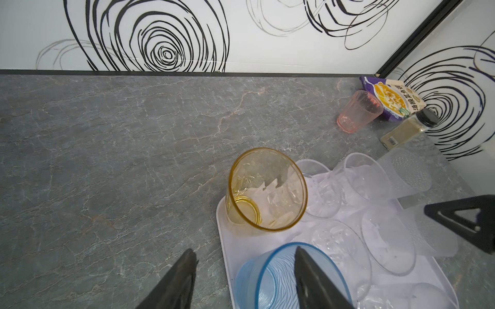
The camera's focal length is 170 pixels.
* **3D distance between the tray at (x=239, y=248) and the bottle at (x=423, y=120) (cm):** 46.9
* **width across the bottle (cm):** 4.2
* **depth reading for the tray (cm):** 26.8
